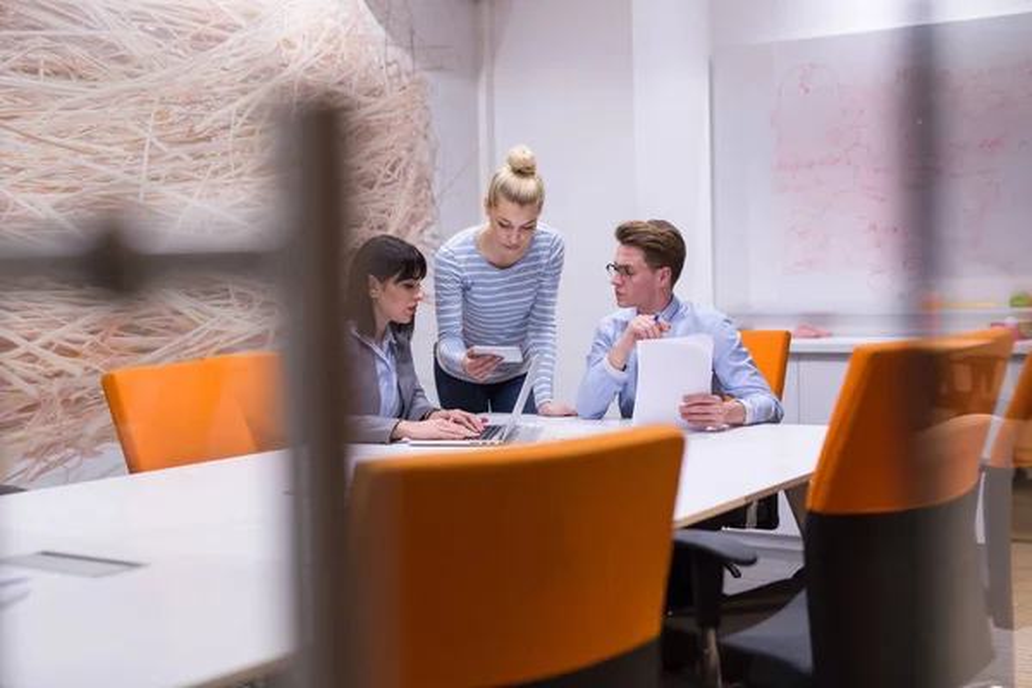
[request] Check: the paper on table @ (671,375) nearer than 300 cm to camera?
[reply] No.
